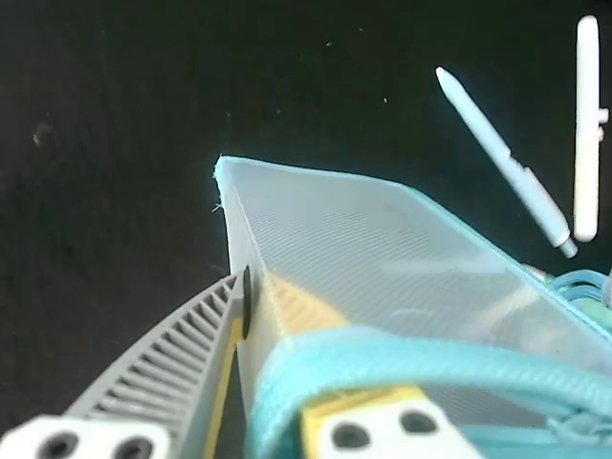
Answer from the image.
pixel (x=20, y=337) to the light-blue pen at (x=502, y=167) dist ... 0.374 m
pixel (x=104, y=51) to pixel (x=136, y=183) dist ... 0.121 m
pixel (x=548, y=61) to pixel (x=155, y=140) dist ... 0.299 m
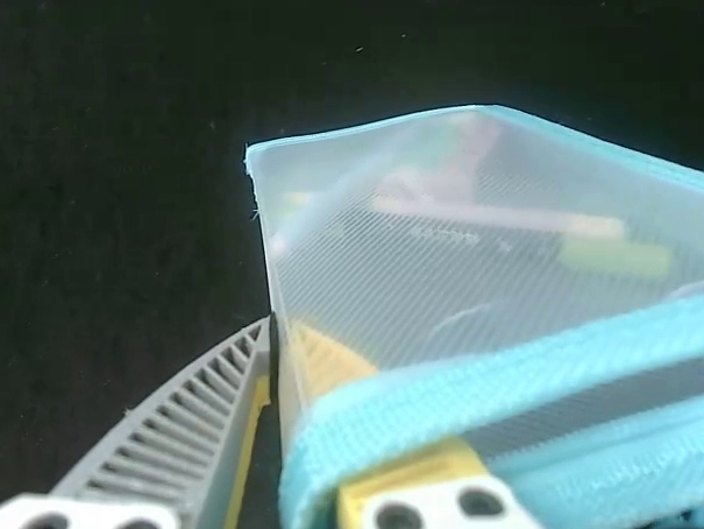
pixel (x=139, y=294) to pixel (x=419, y=166) dist ... 0.166 m
the stationery at (x=497, y=220) to pixel (x=47, y=148) dist ... 0.255 m
pixel (x=412, y=140) to pixel (x=170, y=481) dist ... 0.225 m
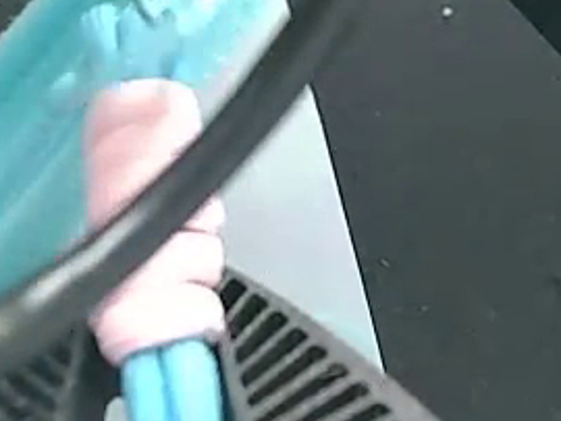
pixel (x=377, y=69) to pixel (x=433, y=227) dist ... 0.087 m
pixel (x=383, y=268) to pixel (x=464, y=133) dist ... 0.095 m
pixel (x=537, y=301) to pixel (x=329, y=92) dist ... 0.126 m
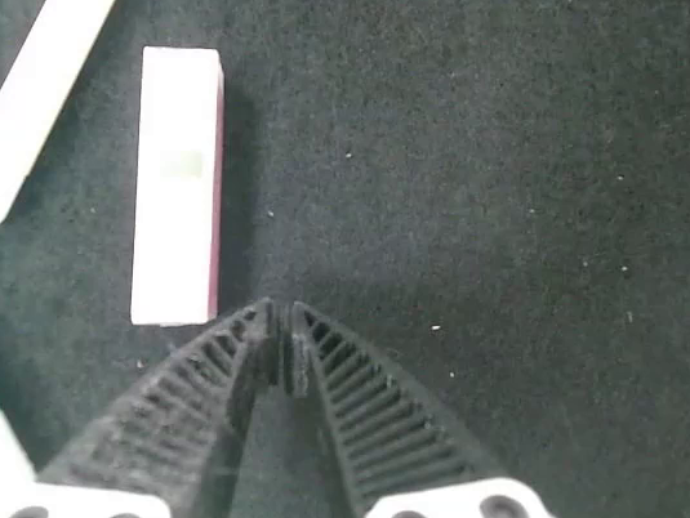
the small white-and-pink rectangular block at (x=176, y=184) to pixel (x=16, y=347) dist ... 0.061 m
pixel (x=0, y=370) to pixel (x=568, y=505) dist ... 0.150 m
pixel (x=608, y=443) to pixel (x=408, y=459) dist ... 0.093 m
